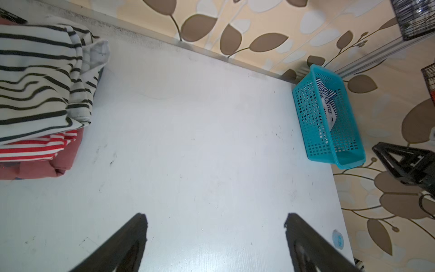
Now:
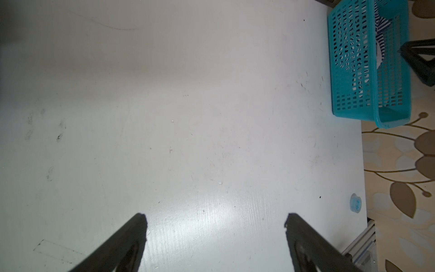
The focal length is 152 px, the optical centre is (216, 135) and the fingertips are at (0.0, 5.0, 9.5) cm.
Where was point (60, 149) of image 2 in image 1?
[110, 171]
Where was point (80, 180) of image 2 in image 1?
[118, 194]
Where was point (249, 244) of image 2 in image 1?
[240, 267]
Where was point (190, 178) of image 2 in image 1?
[193, 200]
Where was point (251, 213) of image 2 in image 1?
[241, 237]
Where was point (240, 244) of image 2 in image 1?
[232, 266]
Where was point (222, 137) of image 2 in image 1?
[218, 170]
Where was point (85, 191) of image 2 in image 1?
[120, 202]
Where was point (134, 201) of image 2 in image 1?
[151, 214]
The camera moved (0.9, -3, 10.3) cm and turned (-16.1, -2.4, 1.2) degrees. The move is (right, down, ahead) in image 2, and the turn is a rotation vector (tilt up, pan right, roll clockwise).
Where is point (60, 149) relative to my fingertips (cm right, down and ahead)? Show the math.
Match in image 1: (110, 171)
Lens distortion: small
Without the rotation = (110, 171) rotated by (16.1, 2.4, -1.2) degrees = (122, 129)
Shift in x = 122 − 60 = 62 px
Pixels from centre = 122 − 216 = -94 px
Depth = (focal length × move right − pixels from centre × move ahead) ÷ shift = (152 × 0.9 − (-94) × 10.3) ÷ 62 = (136.8 − (-968.2)) ÷ 62 = 1105 ÷ 62 = 17.8 cm
Right of the camera = (x − centre x) × depth ÷ focal length = (60 − 216) × 17.8 ÷ 152 = -18.3 cm
Down from the camera = (y − centre y) × depth ÷ focal length = (149 − 135) × 17.8 ÷ 152 = 1.6 cm
From the fingertips = (right, down, depth) − fingertips = (-18.3, 1.6, 17.8) − (0.0, 5.0, 9.5) = (-18.3, -3.4, 8.3) cm
Between the fingers? no
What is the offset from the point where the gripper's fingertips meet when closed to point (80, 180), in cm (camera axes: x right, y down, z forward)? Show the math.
Match in image 1: (118, 194)
Lens distortion: small
Without the rotation = (118, 194) rotated by (16.1, 2.4, -1.2) degrees = (133, 150)
Shift in x = 133 − 80 = 53 px
Pixels from centre = 133 − 216 = -83 px
Depth = (focal length × move right − pixels from centre × move ahead) ÷ shift = (152 × 0.9 − (-83) × 10.3) ÷ 53 = (136.8 − (-854.9)) ÷ 53 = 991.7 ÷ 53 = 18.7 cm
Right of the camera ≈ -16.9 cm
Down from the camera ≈ 5.3 cm
From the fingertips = (right, down, depth) − fingertips = (-16.9, 5.3, 18.7) − (0.0, 5.0, 9.5) = (-16.9, 0.3, 9.2) cm
Between the fingers? no
